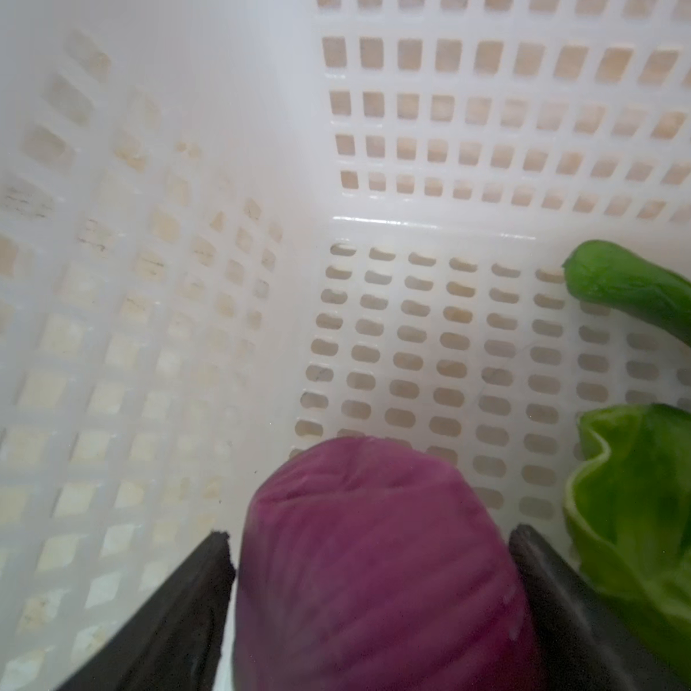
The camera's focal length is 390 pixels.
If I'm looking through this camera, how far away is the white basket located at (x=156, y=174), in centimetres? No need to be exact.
10 centimetres.
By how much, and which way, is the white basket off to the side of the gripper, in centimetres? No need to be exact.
5 centimetres left.
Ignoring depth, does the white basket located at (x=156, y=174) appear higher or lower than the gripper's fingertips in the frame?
Higher.
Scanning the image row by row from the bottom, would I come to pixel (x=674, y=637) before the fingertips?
Yes.
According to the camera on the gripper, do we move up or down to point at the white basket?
Up.
